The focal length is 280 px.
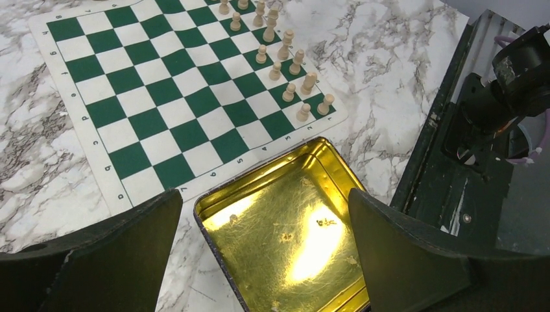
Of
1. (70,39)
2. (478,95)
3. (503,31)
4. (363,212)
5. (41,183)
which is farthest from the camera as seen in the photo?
(503,31)

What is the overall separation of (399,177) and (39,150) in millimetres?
446

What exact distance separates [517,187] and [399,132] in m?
0.197

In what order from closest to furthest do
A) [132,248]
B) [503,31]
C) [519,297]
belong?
1. [519,297]
2. [132,248]
3. [503,31]

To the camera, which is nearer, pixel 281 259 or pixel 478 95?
pixel 281 259

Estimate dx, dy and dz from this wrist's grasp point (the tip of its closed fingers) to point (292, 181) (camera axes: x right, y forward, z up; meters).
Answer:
(0.025, 0.200, -0.009)

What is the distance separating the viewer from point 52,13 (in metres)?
0.390

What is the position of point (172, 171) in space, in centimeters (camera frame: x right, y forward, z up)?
(-12.4, 33.0, -1.5)

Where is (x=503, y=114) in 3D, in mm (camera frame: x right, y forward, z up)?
(331, 407, 65)

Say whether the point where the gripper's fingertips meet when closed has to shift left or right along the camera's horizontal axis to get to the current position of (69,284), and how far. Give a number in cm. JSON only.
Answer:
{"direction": "left", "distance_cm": 4.4}

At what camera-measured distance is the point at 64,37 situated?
37.7 cm

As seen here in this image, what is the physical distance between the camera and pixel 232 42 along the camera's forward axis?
430 mm

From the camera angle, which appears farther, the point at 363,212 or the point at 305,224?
the point at 305,224

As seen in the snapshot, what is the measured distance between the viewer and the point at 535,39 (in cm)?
34.2

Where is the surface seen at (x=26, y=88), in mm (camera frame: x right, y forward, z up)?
(-306, 338, 86)

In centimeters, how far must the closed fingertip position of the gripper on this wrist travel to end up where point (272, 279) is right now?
18.6

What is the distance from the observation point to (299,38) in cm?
46.5

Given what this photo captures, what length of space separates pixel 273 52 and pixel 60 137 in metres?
0.306

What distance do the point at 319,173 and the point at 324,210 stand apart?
4.7 centimetres

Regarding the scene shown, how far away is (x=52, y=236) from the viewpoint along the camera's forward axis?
0.280 meters

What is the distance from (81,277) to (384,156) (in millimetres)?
388

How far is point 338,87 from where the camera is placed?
1.433 ft

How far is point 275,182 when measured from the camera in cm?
34.4

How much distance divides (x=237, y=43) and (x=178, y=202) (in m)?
0.351

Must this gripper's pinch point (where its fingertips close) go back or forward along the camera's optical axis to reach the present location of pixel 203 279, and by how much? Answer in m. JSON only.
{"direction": "forward", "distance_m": 0.142}

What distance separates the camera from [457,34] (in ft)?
1.839

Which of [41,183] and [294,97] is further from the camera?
[294,97]
